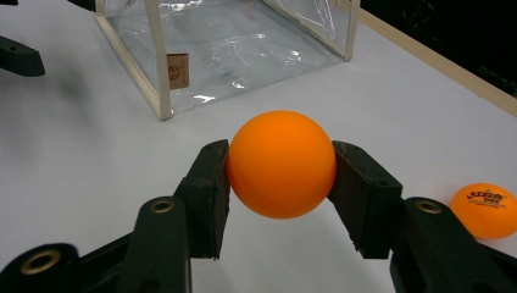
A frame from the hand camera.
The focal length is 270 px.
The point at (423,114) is 0.00 m above the table.
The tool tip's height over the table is 0.09 m.
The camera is 0.17 m above the table.
